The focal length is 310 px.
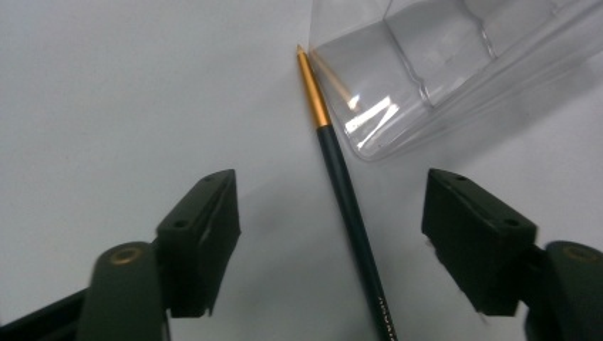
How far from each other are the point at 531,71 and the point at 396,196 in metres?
0.09

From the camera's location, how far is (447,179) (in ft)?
0.29

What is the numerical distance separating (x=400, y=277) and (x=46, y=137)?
0.16 meters

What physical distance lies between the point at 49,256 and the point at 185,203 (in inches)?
3.50

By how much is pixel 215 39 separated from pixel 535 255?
0.14 m

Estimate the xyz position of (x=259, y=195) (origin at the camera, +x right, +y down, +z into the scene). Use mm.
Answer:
(-18, 10, 129)

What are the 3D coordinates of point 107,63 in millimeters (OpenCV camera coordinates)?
(-86, -47, 135)

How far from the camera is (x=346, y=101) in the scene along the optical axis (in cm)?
13.8

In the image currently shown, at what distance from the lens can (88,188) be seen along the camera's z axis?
12.6 centimetres

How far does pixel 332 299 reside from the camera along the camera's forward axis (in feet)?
0.41

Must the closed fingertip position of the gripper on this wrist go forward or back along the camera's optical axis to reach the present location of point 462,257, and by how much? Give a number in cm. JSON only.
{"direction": "back", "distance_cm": 3.4}

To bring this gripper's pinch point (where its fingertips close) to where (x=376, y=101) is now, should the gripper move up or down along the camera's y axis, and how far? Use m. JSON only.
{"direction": "up", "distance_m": 0.038}

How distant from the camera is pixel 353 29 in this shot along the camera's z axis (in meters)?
0.14

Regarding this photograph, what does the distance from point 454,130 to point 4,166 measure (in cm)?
19.1

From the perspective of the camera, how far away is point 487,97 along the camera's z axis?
14.2 centimetres

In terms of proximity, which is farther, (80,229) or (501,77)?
(501,77)

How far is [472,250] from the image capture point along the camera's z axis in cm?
7.5

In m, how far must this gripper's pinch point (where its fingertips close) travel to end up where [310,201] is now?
0.02

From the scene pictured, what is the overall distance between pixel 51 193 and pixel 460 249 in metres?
0.15

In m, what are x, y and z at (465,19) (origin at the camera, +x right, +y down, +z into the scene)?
(0.079, -0.073, 0.147)

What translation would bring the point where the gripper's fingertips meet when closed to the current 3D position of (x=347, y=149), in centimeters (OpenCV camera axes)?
(1.0, -1.6, 2.1)

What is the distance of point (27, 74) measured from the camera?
13.2 cm

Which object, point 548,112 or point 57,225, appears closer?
point 57,225

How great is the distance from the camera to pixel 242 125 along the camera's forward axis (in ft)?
0.44
